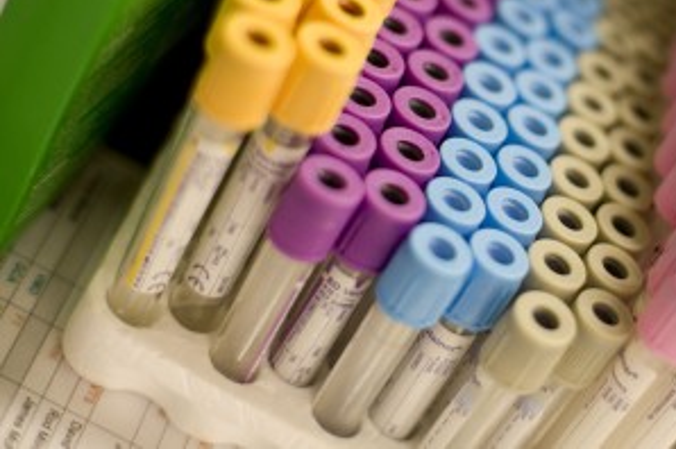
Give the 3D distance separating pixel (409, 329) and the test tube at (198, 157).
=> 5.8 cm.
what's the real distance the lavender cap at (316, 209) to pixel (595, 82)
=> 12.4 cm.
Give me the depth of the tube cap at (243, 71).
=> 34.4 cm.
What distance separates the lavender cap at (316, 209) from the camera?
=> 37.0 cm.
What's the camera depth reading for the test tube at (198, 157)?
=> 37.2 cm.
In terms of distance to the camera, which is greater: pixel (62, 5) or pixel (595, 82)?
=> Pixel (595, 82).
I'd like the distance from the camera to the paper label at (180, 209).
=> 37.8 cm.
